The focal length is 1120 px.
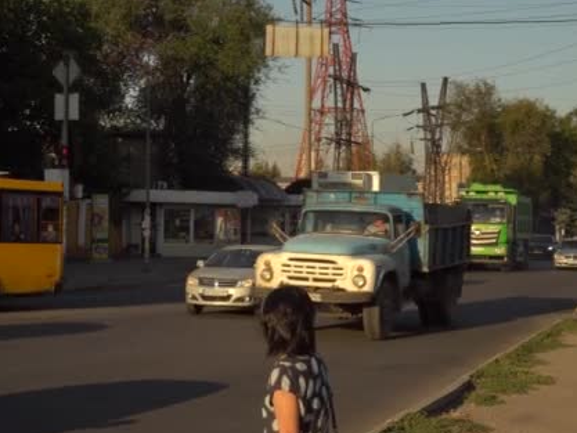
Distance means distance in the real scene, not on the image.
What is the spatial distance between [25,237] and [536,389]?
13254 mm

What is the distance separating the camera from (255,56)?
58200mm

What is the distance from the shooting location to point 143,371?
1414 cm

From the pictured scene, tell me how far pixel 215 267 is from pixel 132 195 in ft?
98.3

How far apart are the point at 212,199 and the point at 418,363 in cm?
3716

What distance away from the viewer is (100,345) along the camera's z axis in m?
17.0

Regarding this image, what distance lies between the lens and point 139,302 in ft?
89.2

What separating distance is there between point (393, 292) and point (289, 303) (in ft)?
47.9

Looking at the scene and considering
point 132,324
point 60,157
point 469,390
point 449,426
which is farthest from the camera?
point 60,157

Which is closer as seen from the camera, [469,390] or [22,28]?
[469,390]

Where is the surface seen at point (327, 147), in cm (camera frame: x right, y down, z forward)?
(215, -385, 6221)

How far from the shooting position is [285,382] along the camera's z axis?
15.8ft

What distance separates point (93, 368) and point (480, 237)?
1506 inches

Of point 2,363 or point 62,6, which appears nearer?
point 2,363

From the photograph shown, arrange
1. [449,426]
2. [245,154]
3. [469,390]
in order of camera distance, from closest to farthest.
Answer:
[449,426]
[469,390]
[245,154]

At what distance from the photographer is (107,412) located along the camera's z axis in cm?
1093

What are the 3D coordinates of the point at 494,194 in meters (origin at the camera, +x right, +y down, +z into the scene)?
(9.57, -1.03, 52.07)

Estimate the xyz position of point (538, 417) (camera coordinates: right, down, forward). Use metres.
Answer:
(2.49, 2.00, 11.19)

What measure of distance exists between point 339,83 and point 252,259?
36878 mm

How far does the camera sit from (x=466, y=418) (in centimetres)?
1084

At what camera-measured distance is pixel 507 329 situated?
22.3 metres

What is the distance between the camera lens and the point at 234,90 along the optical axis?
5887 cm

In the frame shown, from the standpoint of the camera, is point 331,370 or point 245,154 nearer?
point 331,370
